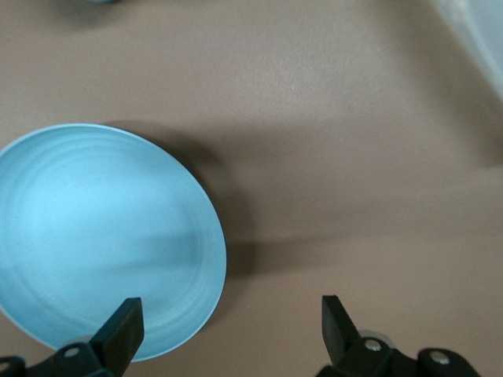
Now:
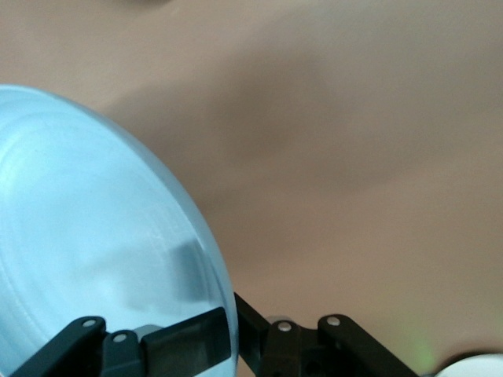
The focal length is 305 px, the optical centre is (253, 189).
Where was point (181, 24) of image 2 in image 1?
out of view
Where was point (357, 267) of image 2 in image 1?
out of view
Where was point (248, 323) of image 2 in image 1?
on the gripper
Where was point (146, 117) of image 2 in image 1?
out of view
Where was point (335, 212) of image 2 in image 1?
out of view
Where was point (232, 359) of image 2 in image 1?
moved
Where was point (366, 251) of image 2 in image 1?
out of view
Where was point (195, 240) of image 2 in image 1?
moved
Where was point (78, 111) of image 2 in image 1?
moved
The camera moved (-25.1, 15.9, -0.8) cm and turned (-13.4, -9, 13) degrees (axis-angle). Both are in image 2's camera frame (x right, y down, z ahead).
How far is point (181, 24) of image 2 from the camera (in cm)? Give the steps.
Same point in image 1: out of view, so can't triangulate
Depth ≈ 30.7 cm
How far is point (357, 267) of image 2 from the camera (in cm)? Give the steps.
Same point in image 1: out of view, so can't triangulate
Depth ≈ 43.4 cm
